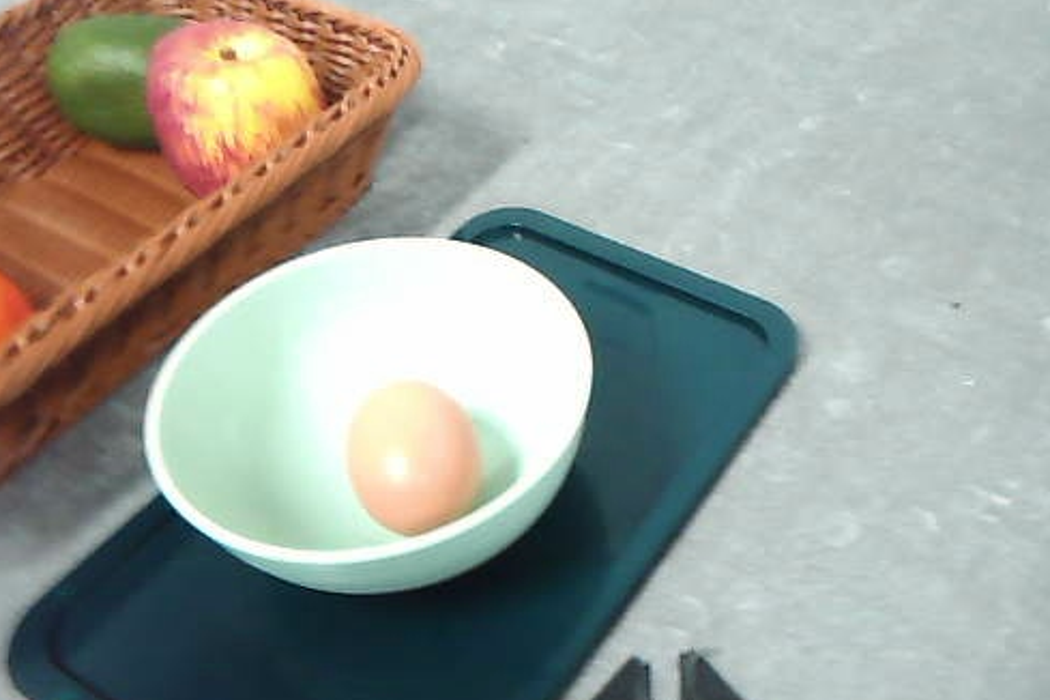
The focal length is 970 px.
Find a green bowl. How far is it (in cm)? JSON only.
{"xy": [280, 426], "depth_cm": 32.7}
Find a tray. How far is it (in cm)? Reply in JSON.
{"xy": [625, 402], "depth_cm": 37.2}
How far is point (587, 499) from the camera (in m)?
0.345
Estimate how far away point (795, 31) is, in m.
0.542
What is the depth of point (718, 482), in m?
0.354
